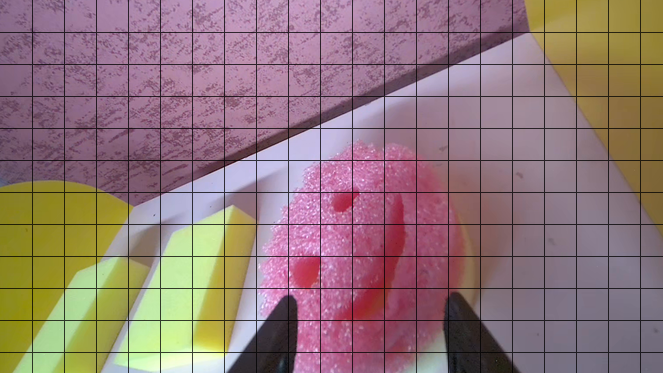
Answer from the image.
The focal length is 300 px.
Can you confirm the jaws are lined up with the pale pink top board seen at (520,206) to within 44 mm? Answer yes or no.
no
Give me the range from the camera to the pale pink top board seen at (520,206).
139 mm
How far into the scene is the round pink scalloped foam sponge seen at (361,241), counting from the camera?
126 mm
